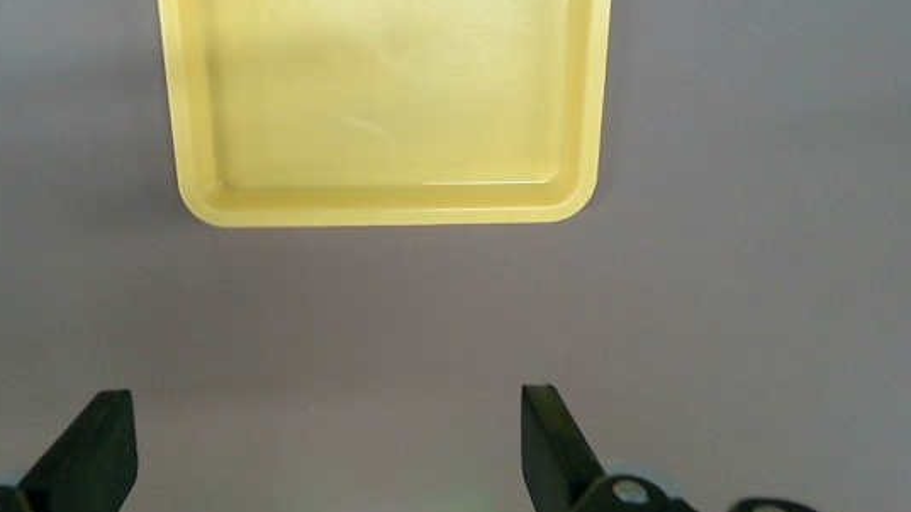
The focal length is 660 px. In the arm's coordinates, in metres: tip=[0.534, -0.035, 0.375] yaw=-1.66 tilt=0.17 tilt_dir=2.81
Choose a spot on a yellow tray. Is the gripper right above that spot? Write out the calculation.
Yellow tray: at (385, 39)
Going straight down, the gripper lands at: (372, 104)
Gap right in the picture ≈ 0.011 m
Gap up in the picture ≈ 0.051 m
Picture right, in the arm's axes = (cos(yaw), sin(yaw)) = (cos(-1.66), sin(-1.66)) = (-0.089, -0.996)
Picture up, in the arm's axes = (-sin(yaw), cos(yaw)) = (0.996, -0.089)
Move = gap right × picture right + gap up × picture up = 0.011 × (-0.089, -0.996) + 0.051 × (0.996, -0.089) = (0.050, -0.015) m
Target = tip + move = (0.534, -0.035) + (0.050, -0.015) = (0.584, -0.050) m
Length of the move = √(0.050² + (-0.015)²) = 0.052 m
Lined up (within 0.02 m)? 0.052 ≥ 0.02, so no
